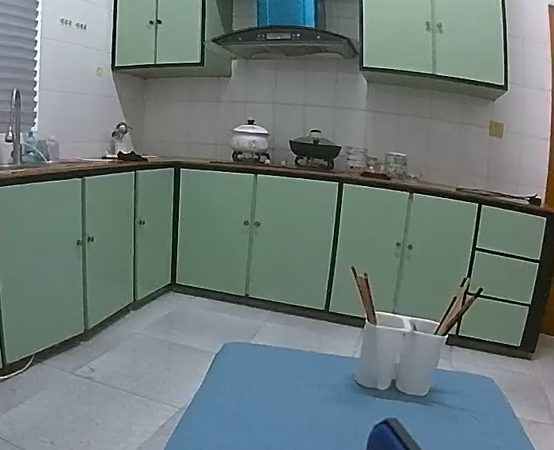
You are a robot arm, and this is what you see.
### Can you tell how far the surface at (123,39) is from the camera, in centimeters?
282.6 centimeters

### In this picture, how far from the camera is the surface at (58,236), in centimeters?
179.8 centimeters

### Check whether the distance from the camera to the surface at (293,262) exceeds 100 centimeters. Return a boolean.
True

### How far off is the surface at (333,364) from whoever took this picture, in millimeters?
924 millimeters

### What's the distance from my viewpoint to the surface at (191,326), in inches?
92.7 inches

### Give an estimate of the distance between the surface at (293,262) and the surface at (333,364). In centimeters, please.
171.0 centimeters

